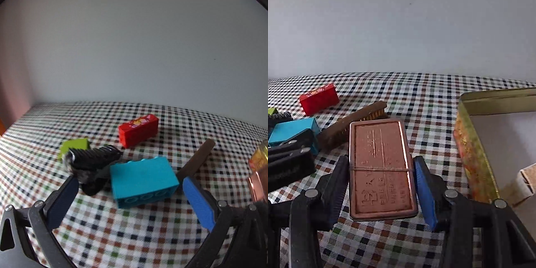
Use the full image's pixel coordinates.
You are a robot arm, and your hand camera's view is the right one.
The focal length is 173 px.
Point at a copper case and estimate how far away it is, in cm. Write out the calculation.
Position in the image: (381, 166)
Edge pixels: (350, 171), (413, 167)
Size in the image = √((413 − 350)² + (171 − 167)²) = 63 px
Real size ≈ 4.2 cm
Distance = focal length × real size ÷ size in the image = 173 × 4.2 ÷ 63 = 11.5 cm
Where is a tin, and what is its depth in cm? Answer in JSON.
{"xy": [470, 147], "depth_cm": 15.0}
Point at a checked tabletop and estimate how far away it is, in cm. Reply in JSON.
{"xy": [406, 96], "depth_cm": 28.3}
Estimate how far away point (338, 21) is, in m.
0.30
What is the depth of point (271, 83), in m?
0.46
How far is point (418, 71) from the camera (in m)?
0.33
